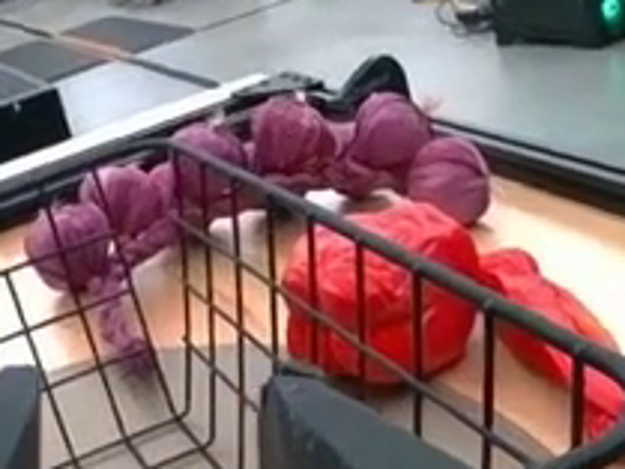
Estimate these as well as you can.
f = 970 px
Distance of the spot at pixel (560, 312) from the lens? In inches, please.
17.5
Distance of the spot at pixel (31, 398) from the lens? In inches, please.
3.6
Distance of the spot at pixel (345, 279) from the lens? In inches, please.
17.4
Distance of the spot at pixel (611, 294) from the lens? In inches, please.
19.5
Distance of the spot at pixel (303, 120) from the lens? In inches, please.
24.6
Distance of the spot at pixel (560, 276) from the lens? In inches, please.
20.5
